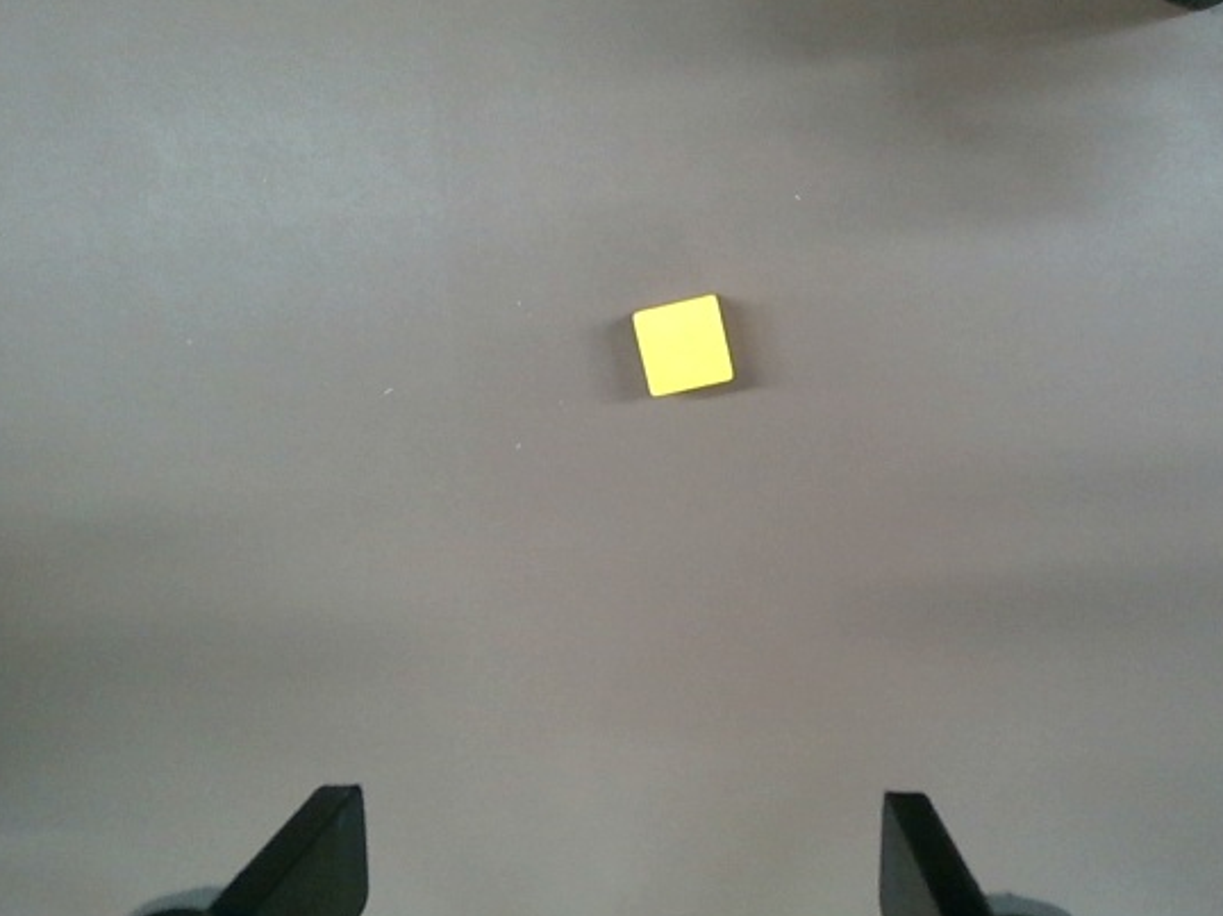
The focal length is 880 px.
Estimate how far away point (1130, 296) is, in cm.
53.7
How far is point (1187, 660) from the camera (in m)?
0.593
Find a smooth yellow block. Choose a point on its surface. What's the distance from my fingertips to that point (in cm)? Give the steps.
Where the fingertips would meet: pixel (632, 814), depth ~ 16.4 cm
Smooth yellow block: pixel (680, 332), depth ~ 50.0 cm
Forward = object depth - fingertip depth = 50.0 - 16.4 = 33.6 cm
Right of the fingertips ~ 0.6 cm
Down from the fingertips ~ -15.1 cm
Straight-line distance = sqrt(forward**2 + right**2 + down**2) = sqrt(33.6**2 + 0.6**2 + (-15.1)**2) = 36.8 cm
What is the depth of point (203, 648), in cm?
61.0
